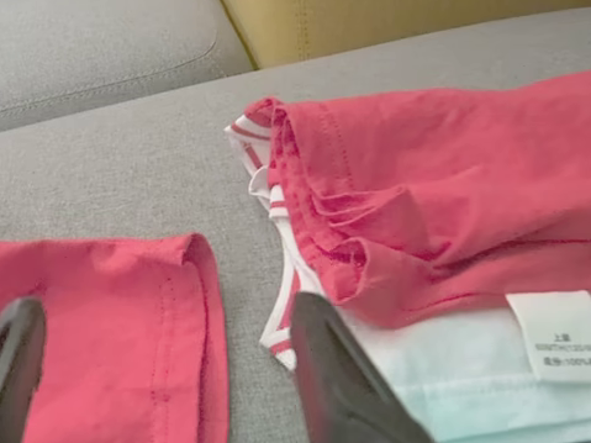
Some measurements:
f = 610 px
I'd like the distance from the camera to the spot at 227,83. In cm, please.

44.3

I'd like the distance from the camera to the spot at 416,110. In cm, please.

26.6

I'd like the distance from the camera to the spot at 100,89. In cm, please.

59.4

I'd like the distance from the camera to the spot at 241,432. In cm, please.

19.5

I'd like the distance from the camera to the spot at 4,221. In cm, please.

30.0

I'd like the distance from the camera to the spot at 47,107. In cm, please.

59.4

